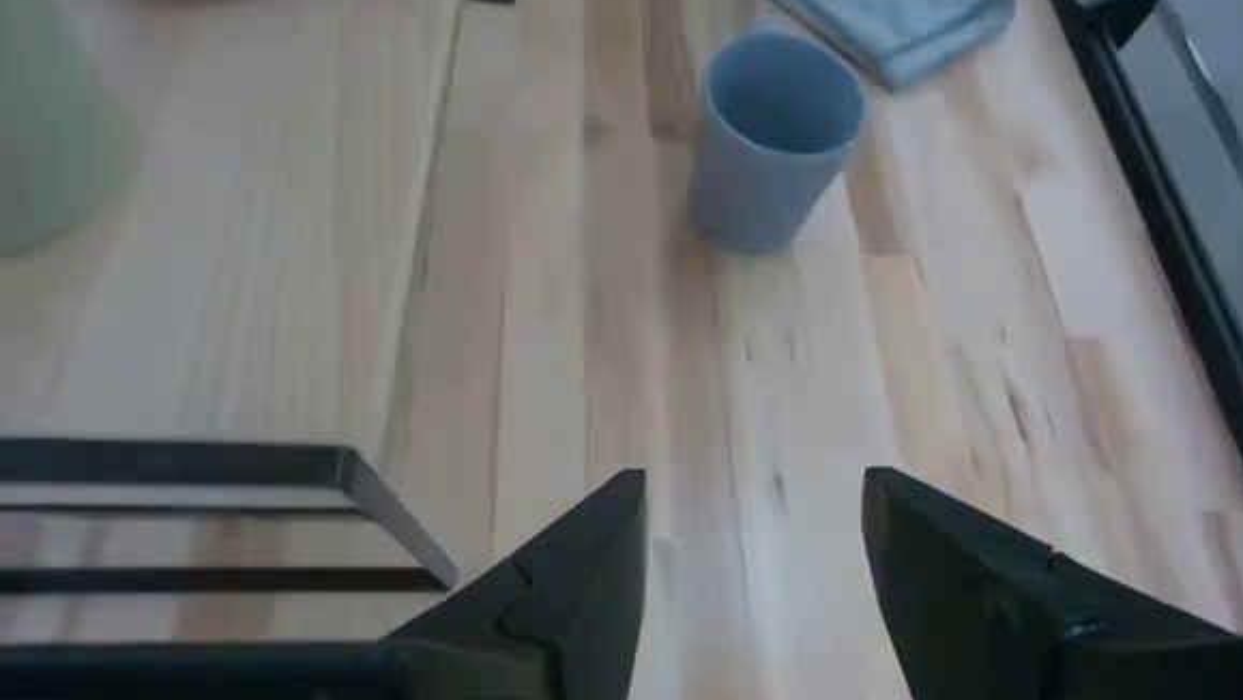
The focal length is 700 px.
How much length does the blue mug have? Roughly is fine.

12 cm.

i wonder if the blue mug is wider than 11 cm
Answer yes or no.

No.

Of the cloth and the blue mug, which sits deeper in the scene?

The cloth.

